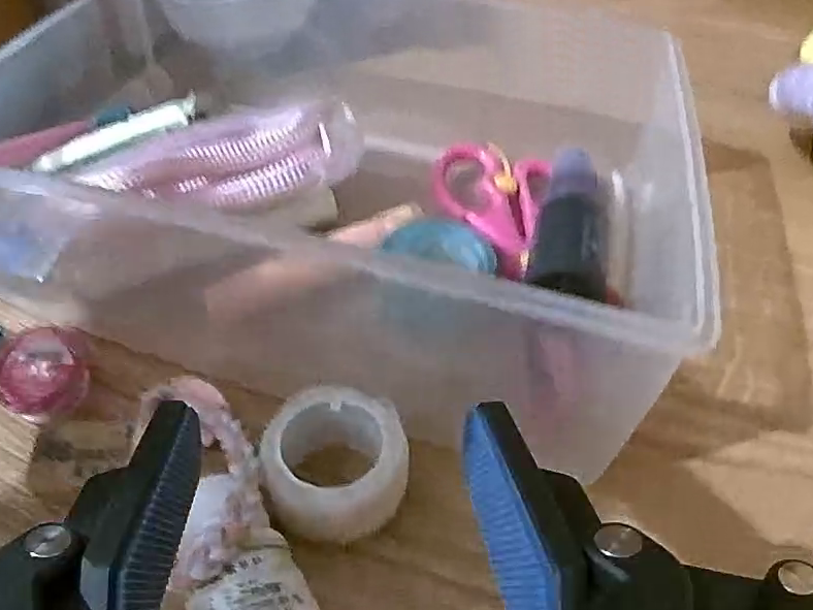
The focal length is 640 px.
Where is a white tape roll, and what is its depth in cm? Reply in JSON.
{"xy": [319, 417], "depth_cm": 17.2}
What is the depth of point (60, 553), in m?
0.069
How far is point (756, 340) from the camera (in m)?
0.195
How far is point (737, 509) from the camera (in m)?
0.152
